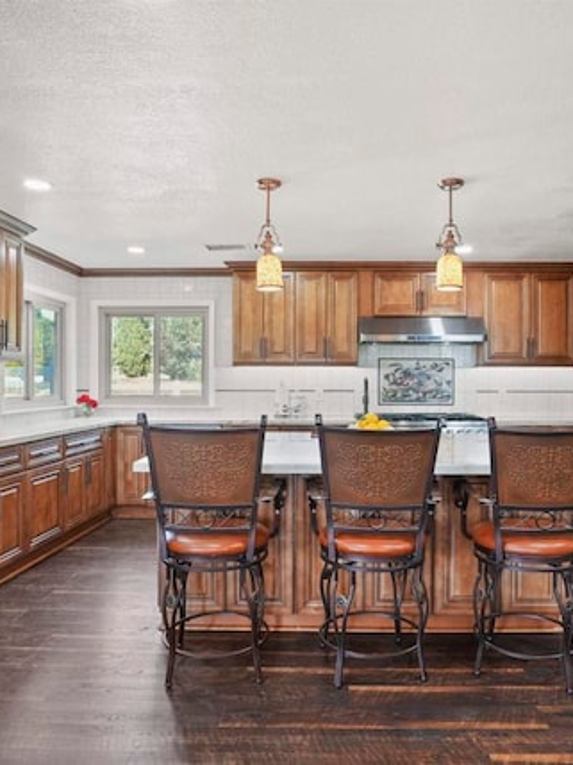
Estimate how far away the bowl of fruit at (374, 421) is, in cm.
316.9
